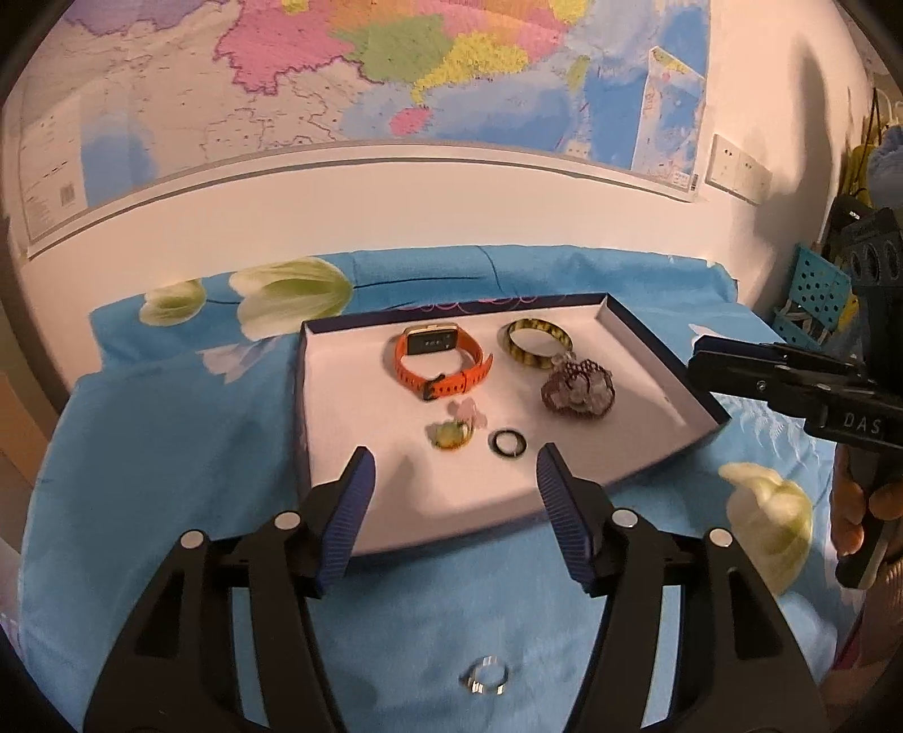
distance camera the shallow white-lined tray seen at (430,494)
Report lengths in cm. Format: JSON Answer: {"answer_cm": 18.5}
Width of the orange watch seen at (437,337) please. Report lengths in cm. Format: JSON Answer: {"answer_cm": 6.8}
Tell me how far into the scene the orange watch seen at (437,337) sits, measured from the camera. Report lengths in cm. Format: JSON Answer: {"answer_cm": 26.9}
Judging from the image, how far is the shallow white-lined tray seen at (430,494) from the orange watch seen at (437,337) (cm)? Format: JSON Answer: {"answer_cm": 12.6}
